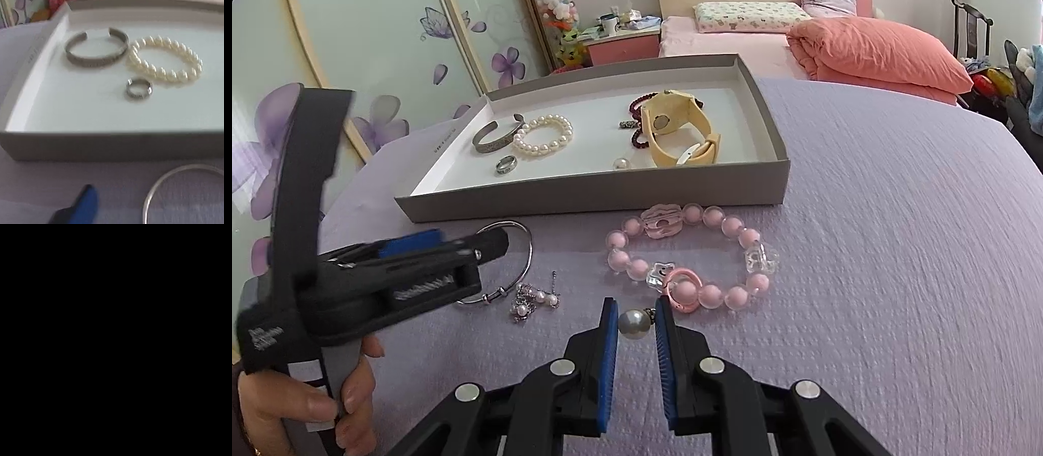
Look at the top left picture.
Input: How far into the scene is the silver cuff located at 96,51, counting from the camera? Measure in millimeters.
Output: The silver cuff located at 96,51 sits about 230 mm away.
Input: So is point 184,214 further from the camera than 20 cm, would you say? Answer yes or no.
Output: No.
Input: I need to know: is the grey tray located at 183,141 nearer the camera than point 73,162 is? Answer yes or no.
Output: Yes.
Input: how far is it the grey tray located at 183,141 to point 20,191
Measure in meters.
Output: Somewhere around 0.11 m.
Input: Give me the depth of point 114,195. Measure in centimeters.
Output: Its depth is about 13 cm.
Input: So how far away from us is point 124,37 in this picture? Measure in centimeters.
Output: Roughly 23 cm.
